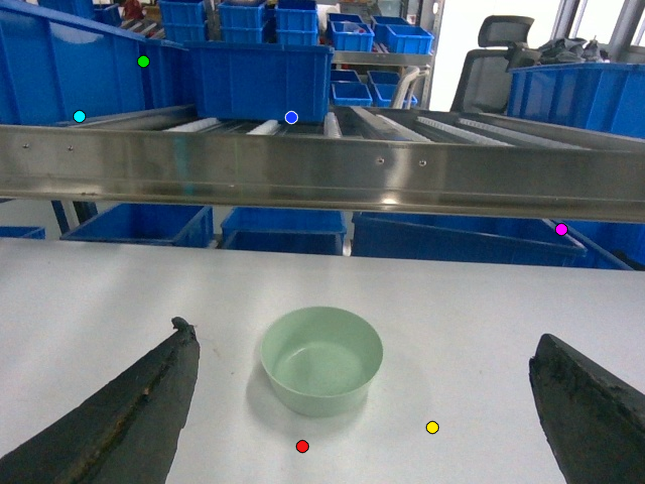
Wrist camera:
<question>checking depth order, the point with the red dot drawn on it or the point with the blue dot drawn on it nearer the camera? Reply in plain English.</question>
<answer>Should be the point with the red dot drawn on it.</answer>
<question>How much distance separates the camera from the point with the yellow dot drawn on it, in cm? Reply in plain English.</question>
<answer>That's 37.4cm.</answer>
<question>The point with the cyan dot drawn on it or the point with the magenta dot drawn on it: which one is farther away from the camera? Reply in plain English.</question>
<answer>I think the point with the magenta dot drawn on it.</answer>
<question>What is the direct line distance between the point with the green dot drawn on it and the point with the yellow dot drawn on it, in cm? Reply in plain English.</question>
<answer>Around 93.9cm, point to point.</answer>
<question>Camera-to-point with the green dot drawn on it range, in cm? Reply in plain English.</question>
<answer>Close to 89.3cm.</answer>
